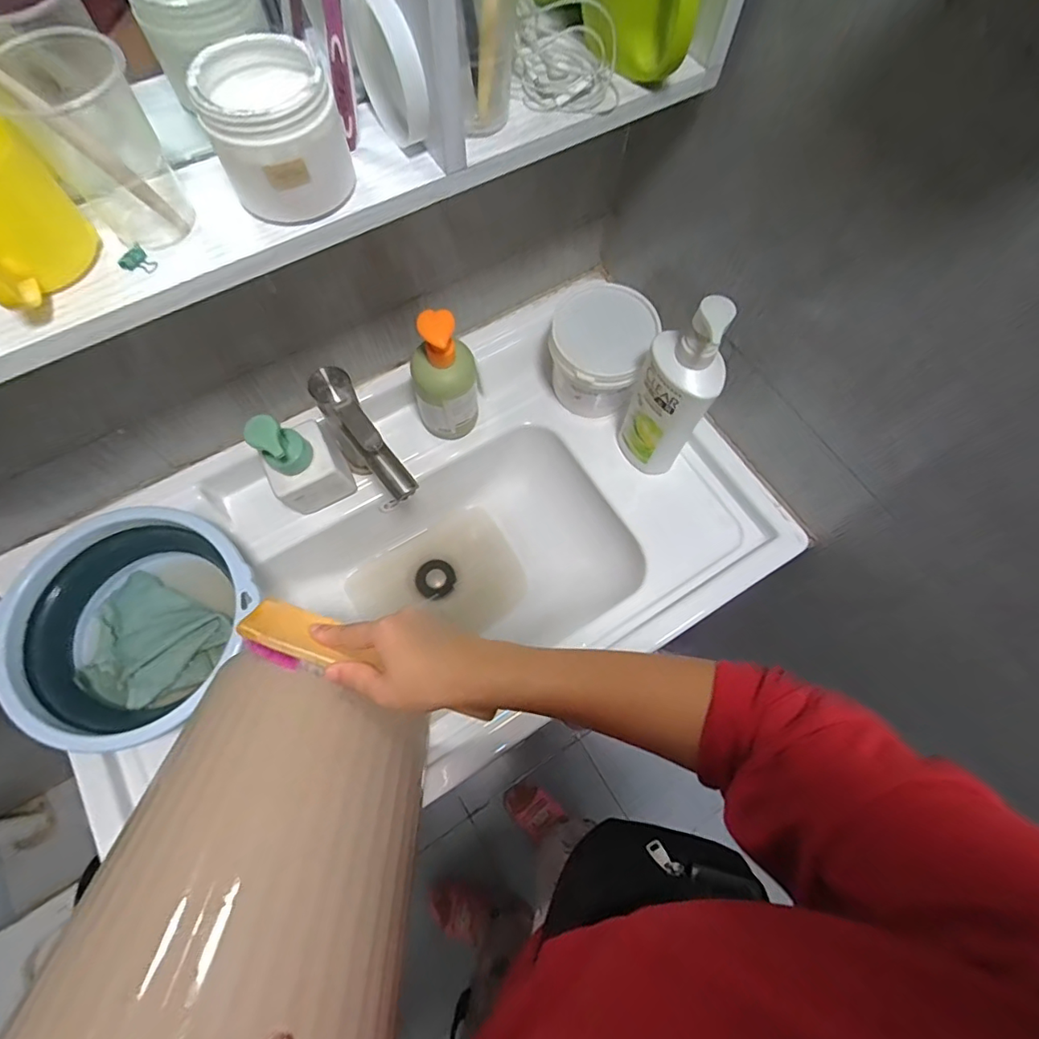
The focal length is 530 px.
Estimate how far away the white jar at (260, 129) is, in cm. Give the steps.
Edge pixels: (243, 35), (302, 224)
Physical size: about 12.3 cm
Size in the image = sqrt((302 - 243)^2 + (224 - 35)^2) = 198 px
Distance = focal length * physical size / size in the image = 530 * 12.3 / 198 = 32.9 cm
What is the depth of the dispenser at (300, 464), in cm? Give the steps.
Edge pixels: (260, 415), (314, 513)
Physical size: about 12.5 cm
Size in the image = sqrt((314 - 260)^2 + (513 - 415)^2) = 112 px
Distance = focal length * physical size / size in the image = 530 * 12.5 / 112 = 59.2 cm
